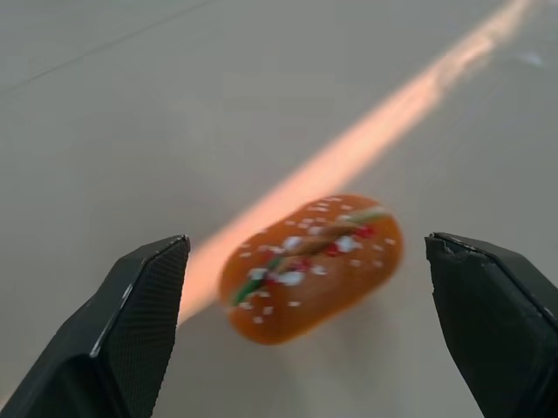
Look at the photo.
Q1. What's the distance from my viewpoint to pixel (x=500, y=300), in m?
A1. 0.066 metres

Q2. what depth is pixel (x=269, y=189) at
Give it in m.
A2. 0.202 metres

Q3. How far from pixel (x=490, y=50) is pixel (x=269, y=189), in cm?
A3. 19.8 centimetres

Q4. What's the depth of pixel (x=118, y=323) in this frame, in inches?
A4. 2.4 inches

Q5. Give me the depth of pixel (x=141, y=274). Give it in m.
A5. 0.070 metres

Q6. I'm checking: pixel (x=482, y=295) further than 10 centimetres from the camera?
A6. No

